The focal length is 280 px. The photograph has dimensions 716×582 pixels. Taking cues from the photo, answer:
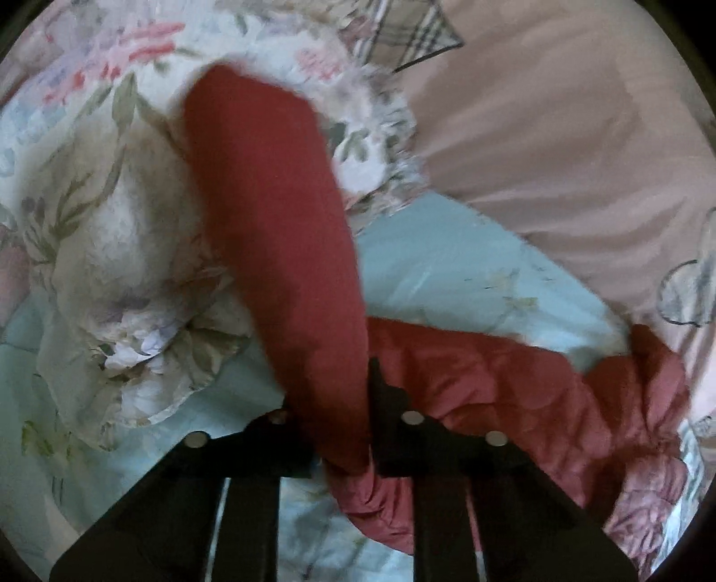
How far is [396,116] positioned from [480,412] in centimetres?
32.2

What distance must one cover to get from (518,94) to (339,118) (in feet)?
0.702

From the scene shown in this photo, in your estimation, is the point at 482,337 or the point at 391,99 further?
the point at 391,99

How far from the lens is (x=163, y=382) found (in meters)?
0.141

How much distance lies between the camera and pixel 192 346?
15.8cm

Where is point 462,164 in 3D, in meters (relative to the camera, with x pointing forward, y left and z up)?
(0.300, -0.147, 0.162)

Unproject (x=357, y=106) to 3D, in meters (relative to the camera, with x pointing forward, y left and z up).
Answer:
(0.221, -0.012, 0.179)

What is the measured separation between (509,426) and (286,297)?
0.161 meters

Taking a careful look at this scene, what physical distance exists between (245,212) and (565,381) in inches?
9.35

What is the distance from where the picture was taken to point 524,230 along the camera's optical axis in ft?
0.961

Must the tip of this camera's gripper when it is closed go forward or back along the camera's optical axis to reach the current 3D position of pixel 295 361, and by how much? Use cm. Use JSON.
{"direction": "back", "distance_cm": 4.0}

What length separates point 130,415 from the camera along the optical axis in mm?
120

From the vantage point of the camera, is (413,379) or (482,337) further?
(482,337)

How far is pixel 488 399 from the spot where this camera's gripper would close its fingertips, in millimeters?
105

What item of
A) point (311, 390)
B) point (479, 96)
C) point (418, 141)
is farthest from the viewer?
point (418, 141)

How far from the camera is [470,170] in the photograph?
29.7 centimetres

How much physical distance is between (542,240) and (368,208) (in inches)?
9.06

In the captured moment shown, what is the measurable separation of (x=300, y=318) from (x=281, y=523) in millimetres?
124

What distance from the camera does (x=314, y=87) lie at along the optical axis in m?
0.179

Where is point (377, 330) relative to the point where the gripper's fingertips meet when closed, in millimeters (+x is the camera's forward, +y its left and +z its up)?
(54, -22, 10)

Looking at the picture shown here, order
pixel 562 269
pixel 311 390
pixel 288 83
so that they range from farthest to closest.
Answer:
1. pixel 562 269
2. pixel 288 83
3. pixel 311 390

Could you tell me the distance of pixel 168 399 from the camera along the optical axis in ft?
0.447

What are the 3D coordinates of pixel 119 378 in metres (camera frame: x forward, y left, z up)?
(0.128, 0.147, -0.055)

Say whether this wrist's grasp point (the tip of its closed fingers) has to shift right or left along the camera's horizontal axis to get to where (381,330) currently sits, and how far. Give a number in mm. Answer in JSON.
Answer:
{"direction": "right", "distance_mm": 24}

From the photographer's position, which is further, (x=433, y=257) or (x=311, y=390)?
(x=433, y=257)

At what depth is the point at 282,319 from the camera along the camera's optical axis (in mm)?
88

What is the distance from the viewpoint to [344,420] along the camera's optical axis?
0.088 meters
